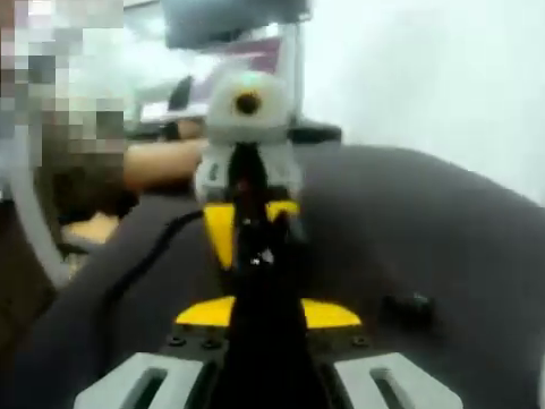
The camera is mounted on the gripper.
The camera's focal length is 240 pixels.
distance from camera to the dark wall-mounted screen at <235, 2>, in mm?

Maybe 610 mm.

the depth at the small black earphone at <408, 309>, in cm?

Close to 12.4 cm.

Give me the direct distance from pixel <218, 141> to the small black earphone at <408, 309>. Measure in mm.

About 215 mm, straight-line.

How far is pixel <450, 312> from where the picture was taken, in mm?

I'd estimate 114 mm.

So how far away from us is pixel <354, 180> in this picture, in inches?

The depth is 14.8 in.

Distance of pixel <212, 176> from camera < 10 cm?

No

